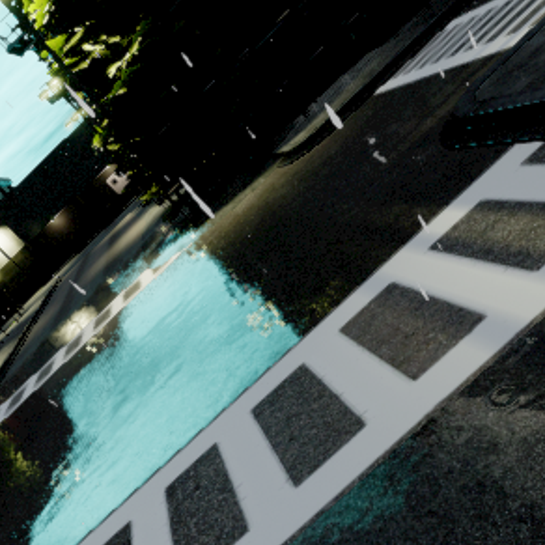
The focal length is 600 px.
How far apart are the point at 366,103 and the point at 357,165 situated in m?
5.00

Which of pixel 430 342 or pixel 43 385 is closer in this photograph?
pixel 430 342

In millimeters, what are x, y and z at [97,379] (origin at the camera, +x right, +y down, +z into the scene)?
(-4178, 2554, 13577)

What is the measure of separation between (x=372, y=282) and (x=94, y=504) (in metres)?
4.85

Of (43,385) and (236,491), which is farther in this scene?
(43,385)

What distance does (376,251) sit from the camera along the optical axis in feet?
27.2

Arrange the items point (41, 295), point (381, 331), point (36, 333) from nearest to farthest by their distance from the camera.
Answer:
point (381, 331) → point (36, 333) → point (41, 295)

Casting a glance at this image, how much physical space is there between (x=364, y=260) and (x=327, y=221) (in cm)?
270

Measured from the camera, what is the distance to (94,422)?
11047mm

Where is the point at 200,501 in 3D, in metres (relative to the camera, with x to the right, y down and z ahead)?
(-0.78, 2.43, 6.13)

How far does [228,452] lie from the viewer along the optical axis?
6.57 meters

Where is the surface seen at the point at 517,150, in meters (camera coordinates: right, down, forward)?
(2.89, -1.44, 7.78)

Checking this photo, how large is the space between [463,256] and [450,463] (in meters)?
2.80

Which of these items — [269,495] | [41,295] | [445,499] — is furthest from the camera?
[41,295]

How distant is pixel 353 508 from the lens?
180 inches

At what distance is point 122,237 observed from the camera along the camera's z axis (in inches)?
1661

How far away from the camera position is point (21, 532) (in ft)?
29.6

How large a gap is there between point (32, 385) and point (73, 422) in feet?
28.4

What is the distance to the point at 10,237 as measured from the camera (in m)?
70.3

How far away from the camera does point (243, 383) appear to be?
778 cm

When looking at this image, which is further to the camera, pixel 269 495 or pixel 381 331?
pixel 381 331

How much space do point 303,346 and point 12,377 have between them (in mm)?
21794

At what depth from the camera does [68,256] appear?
7669 centimetres
